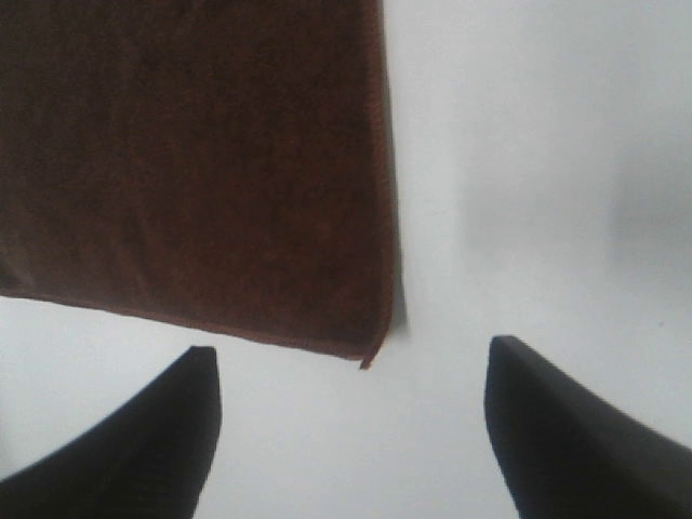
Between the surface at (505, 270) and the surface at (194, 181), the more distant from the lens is the surface at (194, 181).
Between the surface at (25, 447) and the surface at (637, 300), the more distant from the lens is the surface at (25, 447).
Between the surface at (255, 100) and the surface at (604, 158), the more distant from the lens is the surface at (255, 100).
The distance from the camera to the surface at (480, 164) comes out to 168 mm.
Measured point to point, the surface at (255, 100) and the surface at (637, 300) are 149 mm apart.
